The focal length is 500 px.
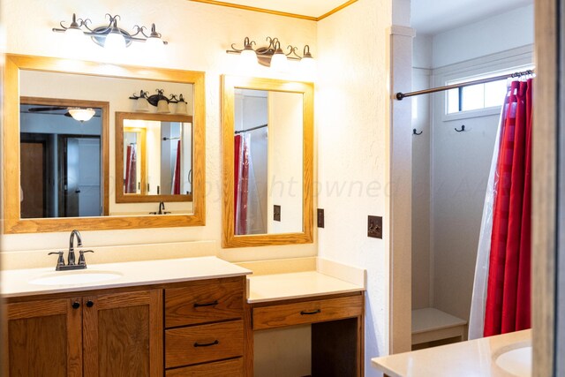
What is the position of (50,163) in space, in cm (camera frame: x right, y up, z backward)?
(-118, 13, -253)

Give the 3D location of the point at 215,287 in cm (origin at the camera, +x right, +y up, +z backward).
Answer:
(-32, -48, -241)

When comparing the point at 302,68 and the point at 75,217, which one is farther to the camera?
the point at 302,68

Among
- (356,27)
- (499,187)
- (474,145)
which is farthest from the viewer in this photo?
(474,145)

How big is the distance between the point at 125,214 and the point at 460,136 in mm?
2465

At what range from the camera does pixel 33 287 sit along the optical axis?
6.86 ft

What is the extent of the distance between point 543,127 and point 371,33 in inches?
94.3

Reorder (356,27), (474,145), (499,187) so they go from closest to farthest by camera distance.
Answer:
(499,187) → (356,27) → (474,145)

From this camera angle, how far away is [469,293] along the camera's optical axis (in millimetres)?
3680

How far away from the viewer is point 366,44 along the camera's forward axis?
9.05 ft

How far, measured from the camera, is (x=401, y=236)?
2.59 meters

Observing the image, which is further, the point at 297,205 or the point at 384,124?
the point at 297,205

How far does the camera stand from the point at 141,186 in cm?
278

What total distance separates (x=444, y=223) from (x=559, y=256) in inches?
140

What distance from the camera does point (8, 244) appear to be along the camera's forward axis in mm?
2496

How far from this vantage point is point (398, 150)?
260cm

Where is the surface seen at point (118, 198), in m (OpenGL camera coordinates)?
(-0.90, -0.05, -2.73)

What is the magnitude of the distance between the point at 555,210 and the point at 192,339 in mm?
2133

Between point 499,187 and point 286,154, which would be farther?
point 286,154

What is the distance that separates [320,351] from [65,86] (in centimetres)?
217

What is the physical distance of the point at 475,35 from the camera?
3564 mm

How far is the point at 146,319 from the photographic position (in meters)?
2.27

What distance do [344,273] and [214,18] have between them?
1.71 m
